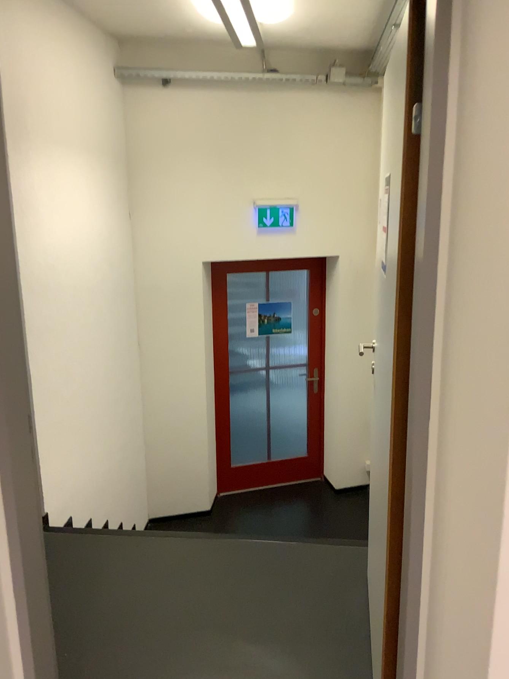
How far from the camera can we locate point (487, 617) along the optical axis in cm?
92

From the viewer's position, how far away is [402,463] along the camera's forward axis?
1501 mm

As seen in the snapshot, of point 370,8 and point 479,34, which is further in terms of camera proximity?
point 370,8

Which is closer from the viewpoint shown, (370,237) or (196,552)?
(196,552)

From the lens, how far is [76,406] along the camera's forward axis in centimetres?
333

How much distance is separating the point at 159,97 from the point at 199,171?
0.57 metres

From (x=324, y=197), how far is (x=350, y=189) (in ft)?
0.74

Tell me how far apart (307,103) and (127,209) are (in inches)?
61.8

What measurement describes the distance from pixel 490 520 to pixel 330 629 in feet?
5.21

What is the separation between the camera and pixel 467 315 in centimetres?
103

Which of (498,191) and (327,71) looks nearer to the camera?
(498,191)

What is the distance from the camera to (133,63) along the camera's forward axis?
4126 millimetres

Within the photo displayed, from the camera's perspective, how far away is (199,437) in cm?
492

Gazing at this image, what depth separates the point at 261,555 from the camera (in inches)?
106

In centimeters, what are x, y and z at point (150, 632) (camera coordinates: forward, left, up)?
(225, 38, -107)

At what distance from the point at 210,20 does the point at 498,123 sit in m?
3.17

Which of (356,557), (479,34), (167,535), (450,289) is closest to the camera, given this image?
(479,34)

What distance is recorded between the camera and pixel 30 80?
2.73 meters

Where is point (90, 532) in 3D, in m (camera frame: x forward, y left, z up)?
(2.89, 0.77, -0.91)

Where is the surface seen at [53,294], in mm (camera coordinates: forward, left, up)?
(3004, 993, 220)

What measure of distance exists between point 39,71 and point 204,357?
2487mm

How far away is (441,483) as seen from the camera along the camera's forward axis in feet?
3.93

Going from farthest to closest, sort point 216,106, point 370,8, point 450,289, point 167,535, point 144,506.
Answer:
point 144,506 > point 216,106 > point 370,8 > point 167,535 > point 450,289
